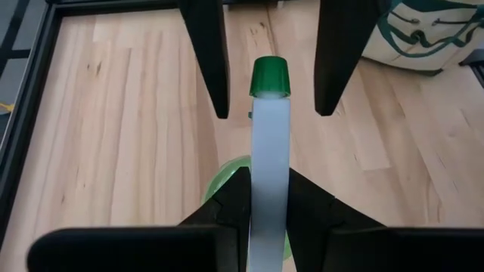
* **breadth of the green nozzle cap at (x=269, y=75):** 1.3 centimeters
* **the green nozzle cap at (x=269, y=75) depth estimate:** 8.8 centimeters
